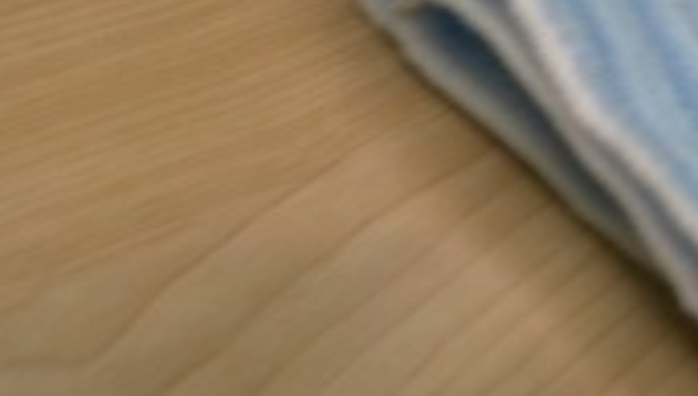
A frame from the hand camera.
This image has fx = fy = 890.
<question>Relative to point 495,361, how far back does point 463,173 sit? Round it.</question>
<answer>Compared with point 495,361, point 463,173 is farther from the lens by 2 cm.</answer>
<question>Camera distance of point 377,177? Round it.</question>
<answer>The distance from the camera to point 377,177 comes out to 16 cm.</answer>
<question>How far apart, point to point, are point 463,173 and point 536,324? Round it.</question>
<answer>The distance of point 463,173 from point 536,324 is about 3 cm.</answer>
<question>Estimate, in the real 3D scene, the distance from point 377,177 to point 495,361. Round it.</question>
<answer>Measured in 3D, the distance from point 377,177 to point 495,361 is 4 cm.</answer>
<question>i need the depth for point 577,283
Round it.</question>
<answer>The estimated depth of point 577,283 from the camera is 16 cm.</answer>
